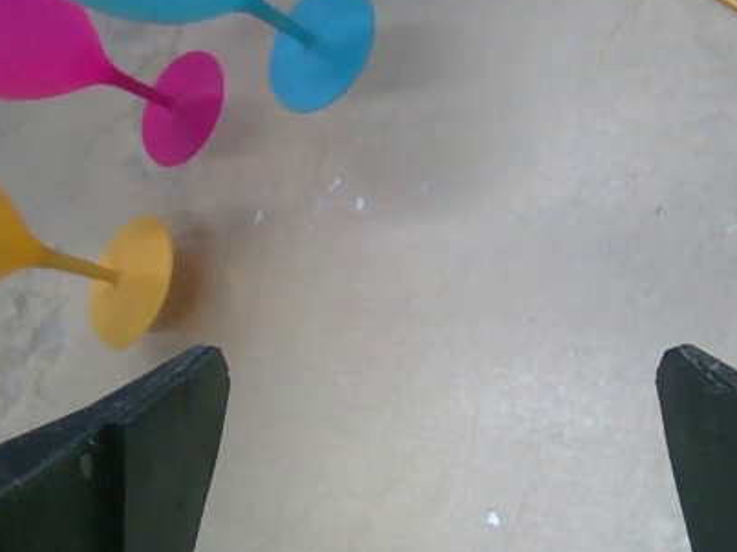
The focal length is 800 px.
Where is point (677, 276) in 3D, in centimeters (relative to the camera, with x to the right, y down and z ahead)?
(11.6, 0.0, 28.8)

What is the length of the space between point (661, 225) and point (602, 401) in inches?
2.80

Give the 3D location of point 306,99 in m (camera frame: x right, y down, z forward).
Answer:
(-0.032, -0.095, 0.435)

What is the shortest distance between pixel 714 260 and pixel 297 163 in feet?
0.753

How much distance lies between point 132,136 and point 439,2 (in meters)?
0.241

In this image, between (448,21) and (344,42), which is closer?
(448,21)

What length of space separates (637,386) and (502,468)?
2.58 inches

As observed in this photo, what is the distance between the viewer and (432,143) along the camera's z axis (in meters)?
0.376

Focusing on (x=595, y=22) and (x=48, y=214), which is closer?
(x=595, y=22)

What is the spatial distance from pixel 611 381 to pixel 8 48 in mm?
317

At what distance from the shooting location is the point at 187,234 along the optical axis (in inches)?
18.83

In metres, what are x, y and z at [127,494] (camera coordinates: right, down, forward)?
(-0.031, 0.029, 0.108)

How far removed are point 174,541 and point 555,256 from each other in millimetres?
230

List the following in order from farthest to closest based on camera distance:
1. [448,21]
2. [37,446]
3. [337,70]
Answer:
[337,70] → [448,21] → [37,446]

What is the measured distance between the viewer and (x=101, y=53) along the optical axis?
44.5 centimetres

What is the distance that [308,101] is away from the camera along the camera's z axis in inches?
17.08

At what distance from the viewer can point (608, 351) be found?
0.981 feet

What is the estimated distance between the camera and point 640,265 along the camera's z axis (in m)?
0.298

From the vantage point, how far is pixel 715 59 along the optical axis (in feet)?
0.969

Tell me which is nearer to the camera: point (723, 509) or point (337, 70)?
point (723, 509)

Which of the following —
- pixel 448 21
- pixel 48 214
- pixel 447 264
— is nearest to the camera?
pixel 447 264

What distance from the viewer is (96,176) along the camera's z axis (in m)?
0.553

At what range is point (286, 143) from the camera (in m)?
0.440
